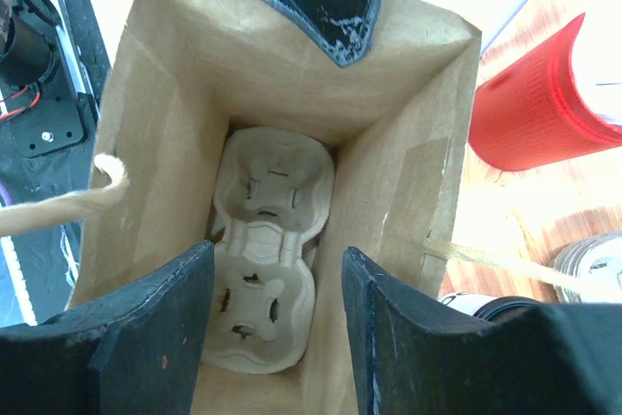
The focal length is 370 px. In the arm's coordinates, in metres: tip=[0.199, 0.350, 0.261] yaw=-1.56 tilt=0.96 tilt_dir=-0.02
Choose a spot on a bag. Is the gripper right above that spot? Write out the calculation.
Bag: at (220, 68)
Going straight down, the gripper lands at: (279, 241)
Gap right in the image ≈ -0.028 m
Gap up in the image ≈ 0.089 m
Image right, in the arm's axes = (cos(yaw), sin(yaw)) = (cos(-1.56), sin(-1.56)) = (0.011, -1.000)
Image up, in the arm's axes = (-sin(yaw), cos(yaw)) = (1.000, 0.011)
Move = gap right * image right + gap up * image up = -0.028 * (0.011, -1.000) + 0.089 * (1.000, 0.011) = (0.089, 0.029) m
New position = tip + move = (0.199, 0.350) + (0.089, 0.029) = (0.288, 0.379) m
Distance to move = sqrt(0.089^2 + 0.029^2) = 0.094 m
Lined up (within 0.02 m)? 0.094 >= 0.02, so no
